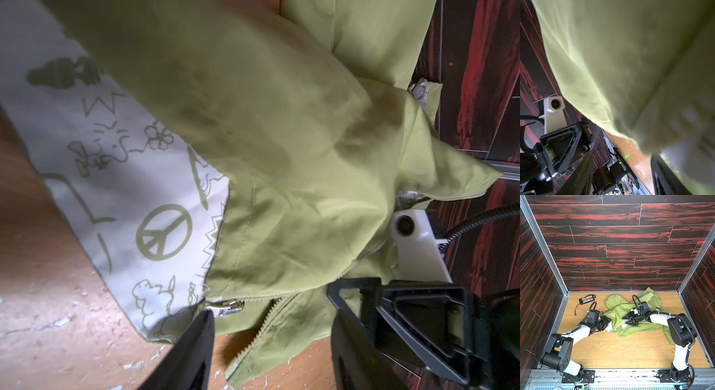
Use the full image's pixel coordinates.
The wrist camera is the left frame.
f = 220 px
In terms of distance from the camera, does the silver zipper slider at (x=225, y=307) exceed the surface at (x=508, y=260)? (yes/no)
No
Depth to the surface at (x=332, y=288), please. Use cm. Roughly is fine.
It's 20cm away.
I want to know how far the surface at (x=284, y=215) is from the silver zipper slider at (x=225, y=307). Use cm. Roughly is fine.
That's roughly 8cm.
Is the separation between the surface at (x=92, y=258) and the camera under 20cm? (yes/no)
Yes
